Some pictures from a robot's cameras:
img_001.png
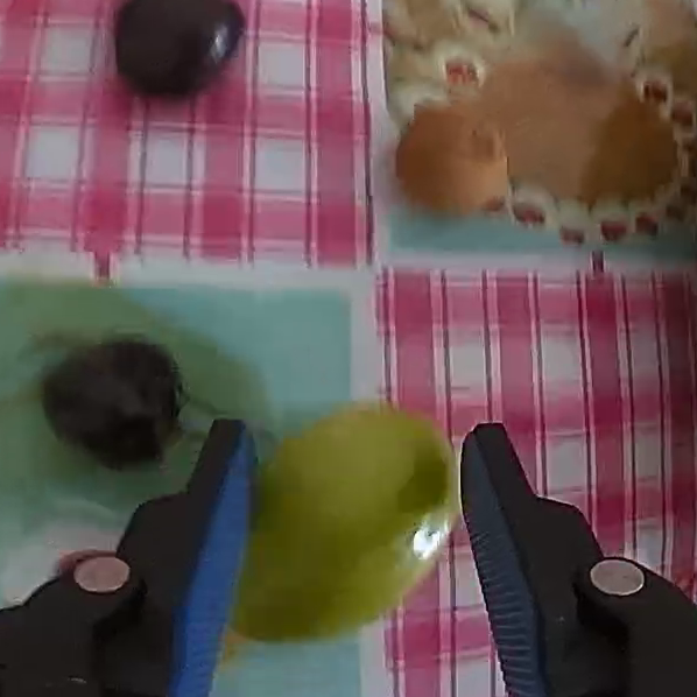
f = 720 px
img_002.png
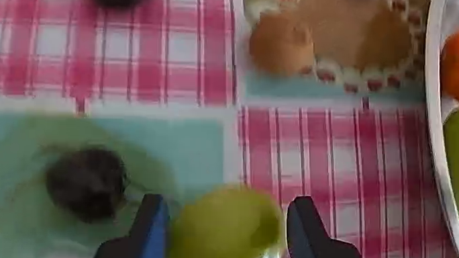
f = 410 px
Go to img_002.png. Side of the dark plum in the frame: left.
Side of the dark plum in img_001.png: left.
